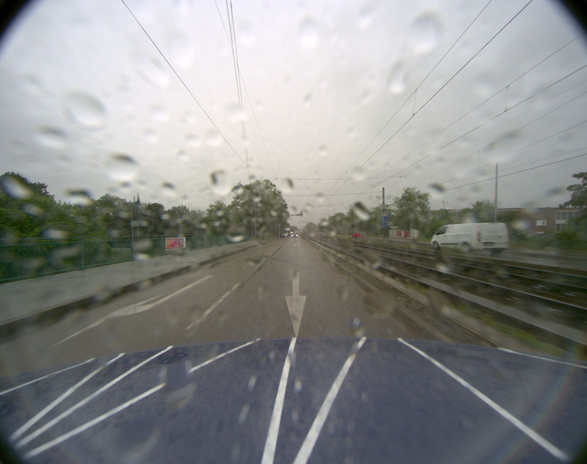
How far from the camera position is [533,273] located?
7.86 metres

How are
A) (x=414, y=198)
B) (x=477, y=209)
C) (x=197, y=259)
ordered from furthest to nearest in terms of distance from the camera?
1. (x=414, y=198)
2. (x=477, y=209)
3. (x=197, y=259)

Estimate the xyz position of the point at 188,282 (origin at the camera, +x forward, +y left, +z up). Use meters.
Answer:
(7.26, 3.74, -1.71)

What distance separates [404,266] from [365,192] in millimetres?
39943

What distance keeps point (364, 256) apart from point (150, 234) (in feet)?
278

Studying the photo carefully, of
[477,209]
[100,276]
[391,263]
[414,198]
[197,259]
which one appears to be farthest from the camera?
[414,198]

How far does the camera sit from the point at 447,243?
14992 millimetres

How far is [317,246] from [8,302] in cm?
1857

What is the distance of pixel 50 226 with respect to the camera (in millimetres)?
24454

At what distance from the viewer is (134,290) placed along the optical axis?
6.15m

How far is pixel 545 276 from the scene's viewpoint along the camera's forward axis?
21.5 ft

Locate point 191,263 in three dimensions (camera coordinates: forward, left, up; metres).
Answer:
(10.95, 5.49, -1.54)

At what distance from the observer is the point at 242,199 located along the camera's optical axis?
46.9 metres

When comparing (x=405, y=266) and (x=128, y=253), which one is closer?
(x=405, y=266)

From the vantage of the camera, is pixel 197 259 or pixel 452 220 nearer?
pixel 197 259

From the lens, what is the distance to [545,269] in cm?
751

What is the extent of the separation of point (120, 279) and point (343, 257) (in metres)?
10.0

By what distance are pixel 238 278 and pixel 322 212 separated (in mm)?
40402

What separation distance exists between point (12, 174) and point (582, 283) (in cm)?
9546

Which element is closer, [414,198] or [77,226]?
[77,226]

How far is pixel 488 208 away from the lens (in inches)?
1601

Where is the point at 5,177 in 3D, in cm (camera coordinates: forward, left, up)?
(5118, 7192, 1404)

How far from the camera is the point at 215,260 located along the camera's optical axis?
12.4 m
